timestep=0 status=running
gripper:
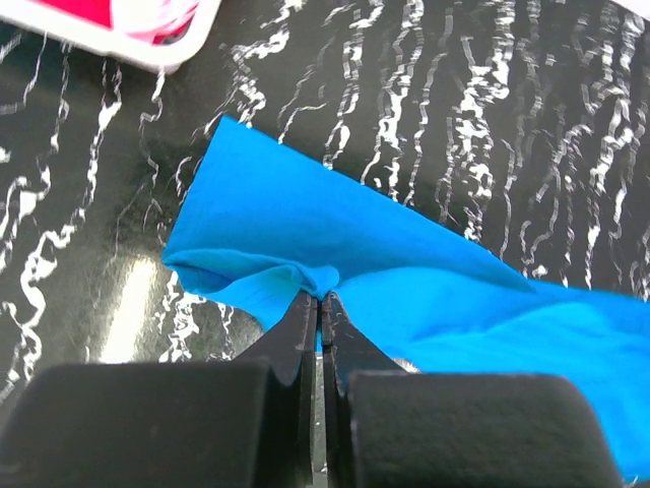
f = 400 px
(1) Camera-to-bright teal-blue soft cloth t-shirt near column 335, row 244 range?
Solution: 43.1 cm
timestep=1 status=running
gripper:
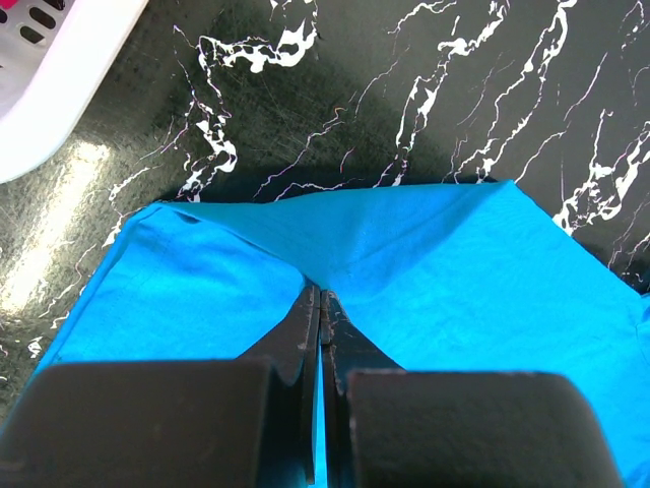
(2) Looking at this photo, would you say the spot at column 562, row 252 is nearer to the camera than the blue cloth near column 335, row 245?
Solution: No
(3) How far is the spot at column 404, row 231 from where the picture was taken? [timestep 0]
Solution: 44.7 cm
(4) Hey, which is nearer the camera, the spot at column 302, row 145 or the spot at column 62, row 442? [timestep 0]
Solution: The spot at column 62, row 442
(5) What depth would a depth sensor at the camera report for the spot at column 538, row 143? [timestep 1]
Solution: 28.6 cm
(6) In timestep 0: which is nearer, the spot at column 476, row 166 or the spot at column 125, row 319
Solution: The spot at column 125, row 319
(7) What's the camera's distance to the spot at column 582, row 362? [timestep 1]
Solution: 36.5 cm
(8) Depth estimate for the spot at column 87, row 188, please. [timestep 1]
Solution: 20.9 cm
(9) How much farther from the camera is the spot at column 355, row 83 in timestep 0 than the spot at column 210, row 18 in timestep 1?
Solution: 25.0 cm
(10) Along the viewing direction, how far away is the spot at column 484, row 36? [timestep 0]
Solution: 50.3 cm
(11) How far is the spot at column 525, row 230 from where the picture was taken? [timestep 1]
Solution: 30.0 cm
